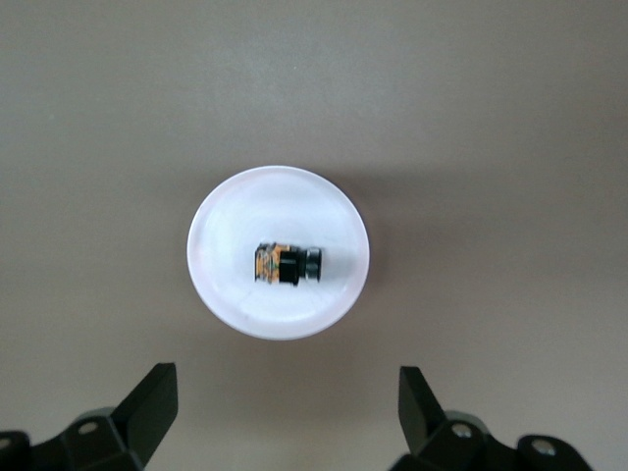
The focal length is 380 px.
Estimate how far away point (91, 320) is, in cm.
42.1
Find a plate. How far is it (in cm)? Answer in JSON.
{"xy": [267, 205], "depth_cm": 38.8}
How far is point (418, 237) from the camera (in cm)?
40.1
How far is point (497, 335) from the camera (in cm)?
43.0
